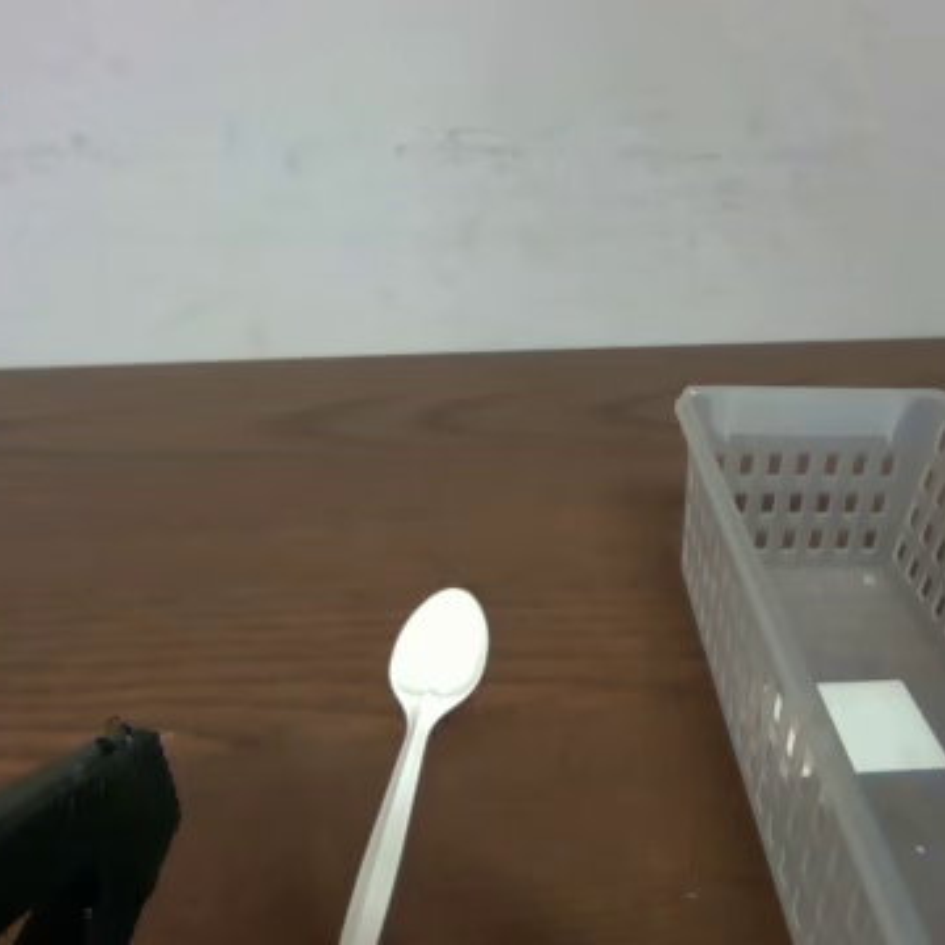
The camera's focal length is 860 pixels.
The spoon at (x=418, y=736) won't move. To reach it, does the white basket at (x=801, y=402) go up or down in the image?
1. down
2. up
1
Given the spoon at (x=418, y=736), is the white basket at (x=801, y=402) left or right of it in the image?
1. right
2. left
1
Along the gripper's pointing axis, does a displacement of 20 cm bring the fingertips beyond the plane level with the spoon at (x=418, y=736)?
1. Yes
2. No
1
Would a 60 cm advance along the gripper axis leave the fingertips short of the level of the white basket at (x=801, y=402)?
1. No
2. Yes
1
